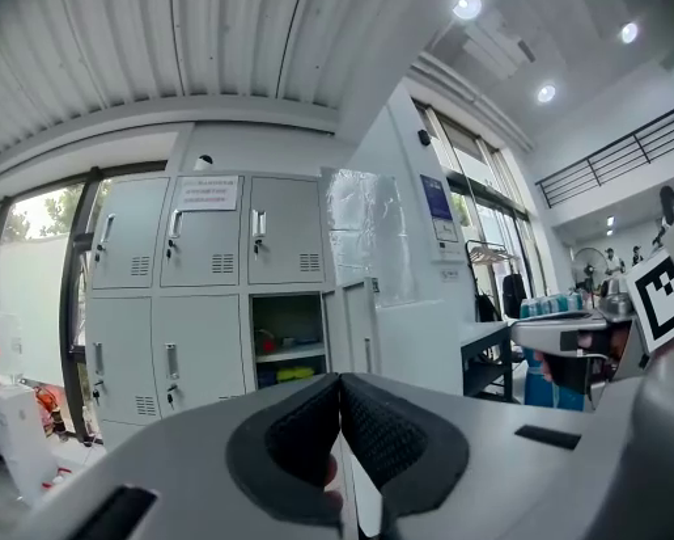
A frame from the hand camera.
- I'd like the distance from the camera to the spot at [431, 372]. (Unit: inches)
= 26.6
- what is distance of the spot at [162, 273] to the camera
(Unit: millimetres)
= 501
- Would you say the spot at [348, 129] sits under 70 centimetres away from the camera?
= no
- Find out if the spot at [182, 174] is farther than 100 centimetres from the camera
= no
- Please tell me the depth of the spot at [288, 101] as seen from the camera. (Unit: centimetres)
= 127.1
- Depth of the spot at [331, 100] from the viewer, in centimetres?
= 135.6
